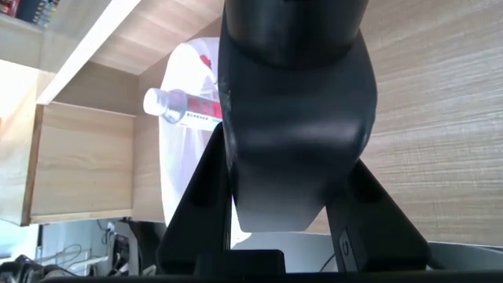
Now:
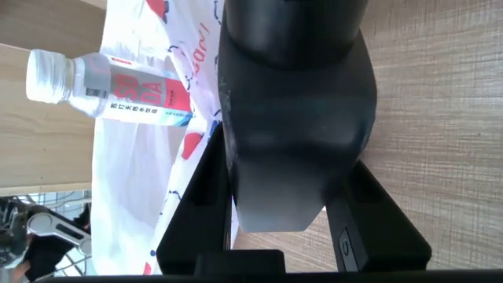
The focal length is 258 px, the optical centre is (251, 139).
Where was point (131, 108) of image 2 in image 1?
[196, 116]
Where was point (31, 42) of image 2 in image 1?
[88, 102]
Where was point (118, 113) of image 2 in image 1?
[189, 119]
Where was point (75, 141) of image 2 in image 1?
[117, 175]
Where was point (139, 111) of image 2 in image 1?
[199, 118]
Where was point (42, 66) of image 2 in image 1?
[156, 95]
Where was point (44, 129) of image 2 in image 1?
[94, 166]
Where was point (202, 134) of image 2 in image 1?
hidden
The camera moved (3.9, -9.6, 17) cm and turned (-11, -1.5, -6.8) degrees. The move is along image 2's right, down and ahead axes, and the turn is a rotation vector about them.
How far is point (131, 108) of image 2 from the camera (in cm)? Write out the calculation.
Match in image 1: (196, 116)
Lens distortion: small
Without the rotation = (196, 116) rotated by (11, 1.5, 6.8) degrees = (207, 59)
Shift in x = 207 - 131 = 76 px
Pixels from centre = 207 - 251 = -44 px
Depth = (focal length · move right - pixels from centre · move ahead) / shift = (258 · 3.9 - (-44) · 17) / 76 = (1006.2 - (-748)) / 76 = 1754.2 / 76 = 23.1 cm
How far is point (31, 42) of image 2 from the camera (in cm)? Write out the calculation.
Match in image 1: (88, 102)
Lens distortion: small
Without the rotation = (88, 102) rotated by (11, 1.5, 6.8) degrees = (97, 31)
Shift in x = 97 - 31 = 66 px
Pixels from centre = 97 - 251 = -154 px
Depth = (focal length · move right - pixels from centre · move ahead) / shift = (258 · 3.9 - (-154) · 17) / 66 = (1006.2 - (-2618)) / 66 = 3624.2 / 66 = 54.9 cm
